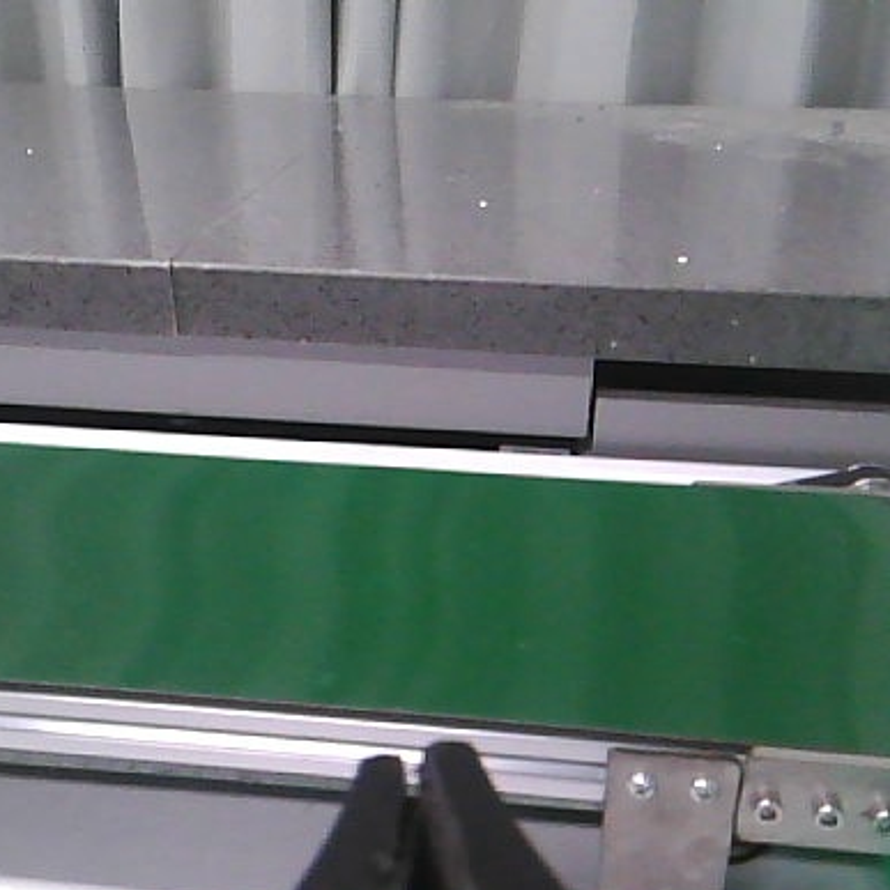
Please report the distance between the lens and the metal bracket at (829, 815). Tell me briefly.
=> That's 11.4 inches.
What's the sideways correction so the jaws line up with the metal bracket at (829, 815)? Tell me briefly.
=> From here, 4.1 inches to the right.
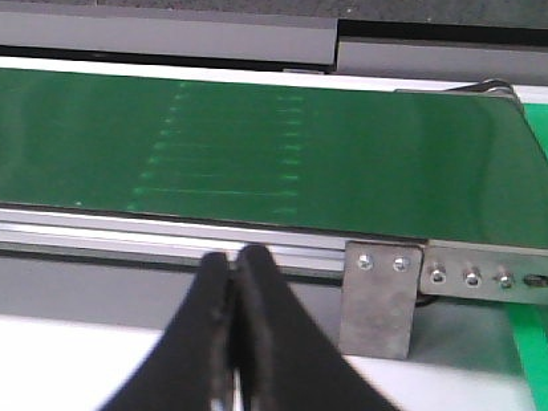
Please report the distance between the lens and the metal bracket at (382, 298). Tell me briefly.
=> That's 12.1 inches.
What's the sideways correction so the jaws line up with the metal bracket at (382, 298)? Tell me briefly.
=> From here, 2.7 inches to the right.
